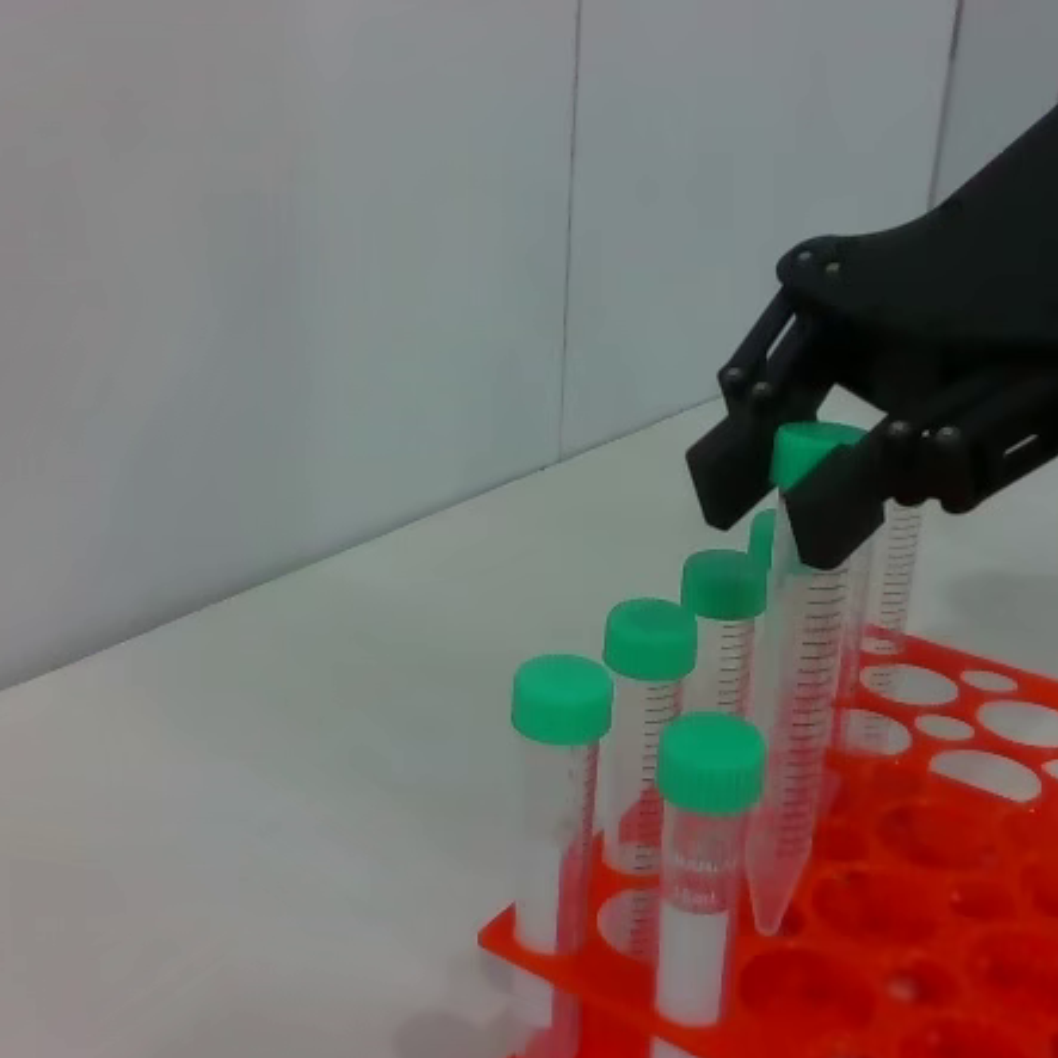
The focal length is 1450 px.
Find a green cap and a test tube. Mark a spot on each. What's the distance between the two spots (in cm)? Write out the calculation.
Green cap: at (712, 751), depth ~ 27.9 cm
Test tube: at (562, 693), depth ~ 29.6 cm
Difference in the image plane ~ 3.0 cm
Depth difference = 29.6 - 27.9 = 1.7 cm
Total distance = sqrt(difference in the image plane**2 + depth difference**2) = sqrt(3.0**2 + 1.7**2) = 3.4 cm
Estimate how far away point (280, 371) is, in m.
0.588
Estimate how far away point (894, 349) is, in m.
0.344
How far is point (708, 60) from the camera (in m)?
0.736
